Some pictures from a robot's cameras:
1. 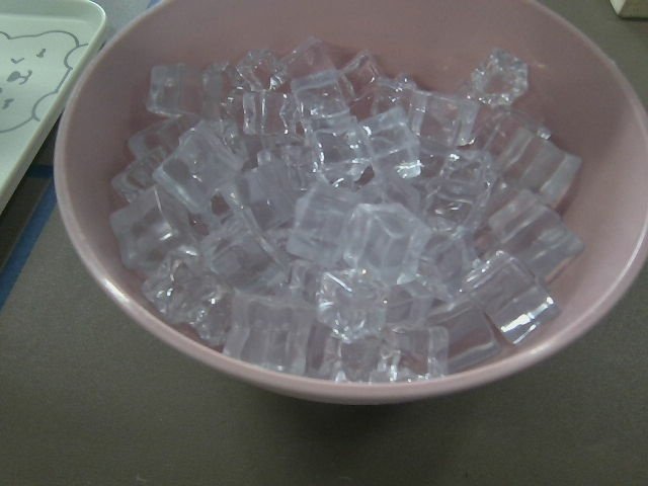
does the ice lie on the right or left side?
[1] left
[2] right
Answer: [2]
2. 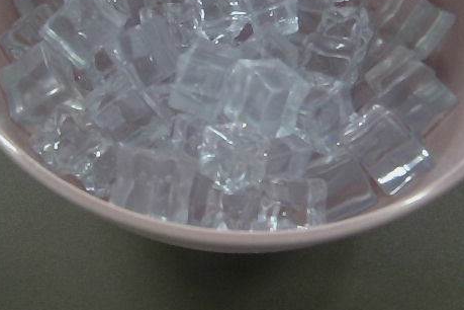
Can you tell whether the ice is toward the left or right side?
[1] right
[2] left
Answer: [1]
